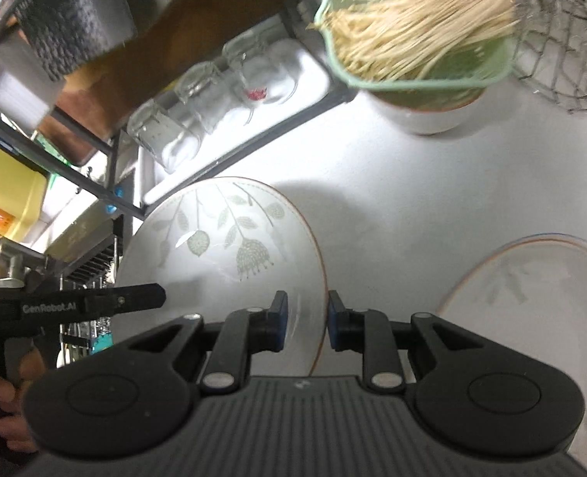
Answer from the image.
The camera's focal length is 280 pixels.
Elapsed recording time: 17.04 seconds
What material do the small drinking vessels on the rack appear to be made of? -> They appear to be made of clear glass.
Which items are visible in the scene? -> The scene contains plates, clear glasses on a rack, a green basket of pale noodle-like strands, a bowl, wire racks, a black gripper and part of a person's hand.
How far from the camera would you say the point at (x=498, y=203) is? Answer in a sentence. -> From the viewpoint of this photo, the point at (x=498, y=203) is 193 millimeters away.
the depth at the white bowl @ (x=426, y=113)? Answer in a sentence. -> The estimated depth of the white bowl @ (x=426, y=113) from the camera is 178 millimeters.
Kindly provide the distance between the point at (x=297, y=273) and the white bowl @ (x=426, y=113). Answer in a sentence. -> From the point at (x=297, y=273) to the white bowl @ (x=426, y=113) it is 146 millimeters.
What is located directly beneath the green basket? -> A white bowl with a brown rim is beneath the green basket.
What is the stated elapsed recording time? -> 17.04 seconds
